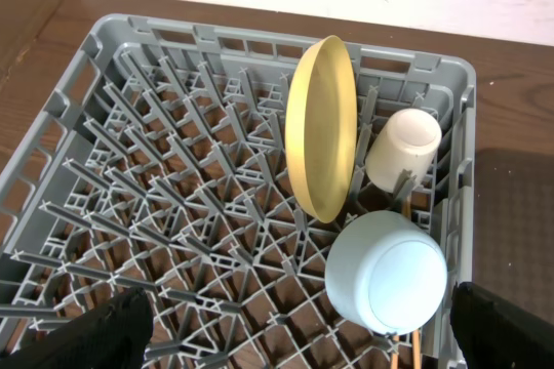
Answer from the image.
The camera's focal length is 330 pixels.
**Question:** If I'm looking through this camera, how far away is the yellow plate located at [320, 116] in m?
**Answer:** about 0.373 m

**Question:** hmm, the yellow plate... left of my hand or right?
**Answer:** right

